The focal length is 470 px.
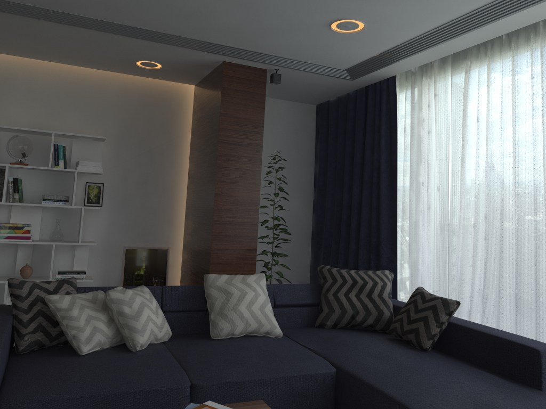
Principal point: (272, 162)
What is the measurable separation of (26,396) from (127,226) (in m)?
3.17

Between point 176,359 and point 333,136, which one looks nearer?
point 176,359

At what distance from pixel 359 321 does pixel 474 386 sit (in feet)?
3.61

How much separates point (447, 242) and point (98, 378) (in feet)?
9.50

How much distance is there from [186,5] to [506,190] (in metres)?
2.69

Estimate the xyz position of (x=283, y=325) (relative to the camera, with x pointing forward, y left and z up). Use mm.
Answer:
(3442, -80, -1190)

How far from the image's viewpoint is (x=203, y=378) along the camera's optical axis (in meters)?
2.36

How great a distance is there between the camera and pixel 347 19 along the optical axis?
11.1 feet

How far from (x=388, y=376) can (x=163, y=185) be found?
3497mm

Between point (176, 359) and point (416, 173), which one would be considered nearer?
point (176, 359)

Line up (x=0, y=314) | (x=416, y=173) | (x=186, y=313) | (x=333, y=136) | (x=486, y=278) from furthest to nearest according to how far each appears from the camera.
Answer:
(x=333, y=136)
(x=416, y=173)
(x=486, y=278)
(x=186, y=313)
(x=0, y=314)

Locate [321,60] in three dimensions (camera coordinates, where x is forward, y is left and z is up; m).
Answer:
(4.33, -0.45, 0.93)

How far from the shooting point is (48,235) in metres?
4.79

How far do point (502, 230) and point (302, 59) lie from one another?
220 cm

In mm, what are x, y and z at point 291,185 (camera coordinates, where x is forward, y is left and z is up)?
(5848, -228, -280)

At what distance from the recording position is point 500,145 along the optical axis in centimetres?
357

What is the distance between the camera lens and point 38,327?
2.59 m

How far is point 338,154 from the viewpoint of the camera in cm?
546

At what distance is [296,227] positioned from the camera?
5832 mm

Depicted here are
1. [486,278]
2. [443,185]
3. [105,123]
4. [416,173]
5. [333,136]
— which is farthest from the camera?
[333,136]

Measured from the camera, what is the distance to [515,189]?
3.37 meters

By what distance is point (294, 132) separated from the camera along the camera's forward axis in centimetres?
592

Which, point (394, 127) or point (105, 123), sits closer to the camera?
point (394, 127)
